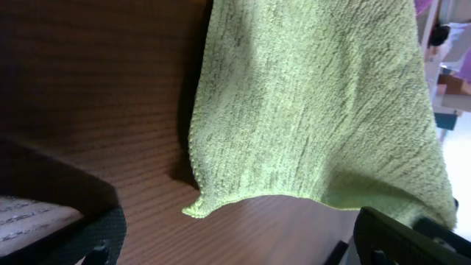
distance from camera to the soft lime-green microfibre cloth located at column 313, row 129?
208 millimetres
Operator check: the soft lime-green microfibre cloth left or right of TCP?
right
